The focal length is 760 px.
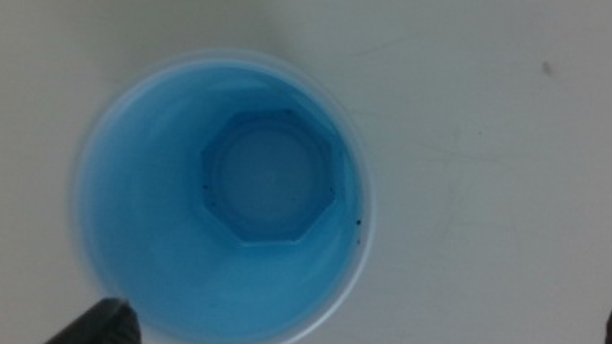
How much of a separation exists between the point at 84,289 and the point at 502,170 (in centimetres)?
14.4

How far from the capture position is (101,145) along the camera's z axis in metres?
0.178

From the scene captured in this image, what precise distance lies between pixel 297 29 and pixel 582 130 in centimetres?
9.8

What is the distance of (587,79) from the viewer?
0.794 ft

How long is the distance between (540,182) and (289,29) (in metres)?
0.096

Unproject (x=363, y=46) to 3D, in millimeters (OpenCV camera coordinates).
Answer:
(19, -41, 247)

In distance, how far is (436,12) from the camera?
244 millimetres

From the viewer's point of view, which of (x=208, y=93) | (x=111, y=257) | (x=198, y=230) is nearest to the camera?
(x=111, y=257)

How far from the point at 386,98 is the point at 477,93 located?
29 millimetres

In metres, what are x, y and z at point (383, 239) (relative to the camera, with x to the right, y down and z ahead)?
(0.025, 0.022, 0.250)

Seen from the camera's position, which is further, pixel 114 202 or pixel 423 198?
pixel 423 198

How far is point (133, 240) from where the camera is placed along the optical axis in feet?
0.642

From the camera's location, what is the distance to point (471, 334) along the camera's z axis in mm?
249

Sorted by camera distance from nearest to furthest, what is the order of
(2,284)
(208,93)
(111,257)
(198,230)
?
1. (111,257)
2. (208,93)
3. (198,230)
4. (2,284)

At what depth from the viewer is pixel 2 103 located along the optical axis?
0.255 meters

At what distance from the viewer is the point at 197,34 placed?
9.83 inches

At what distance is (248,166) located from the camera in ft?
0.819

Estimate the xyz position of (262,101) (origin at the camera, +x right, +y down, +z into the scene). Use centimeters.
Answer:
(-1.4, -2.2, 24.0)

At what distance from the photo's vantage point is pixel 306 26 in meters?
0.247

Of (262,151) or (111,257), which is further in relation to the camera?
(262,151)

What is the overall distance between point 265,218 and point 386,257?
0.042 meters

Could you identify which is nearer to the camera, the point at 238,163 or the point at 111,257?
the point at 111,257

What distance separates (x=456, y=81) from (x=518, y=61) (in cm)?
2.1
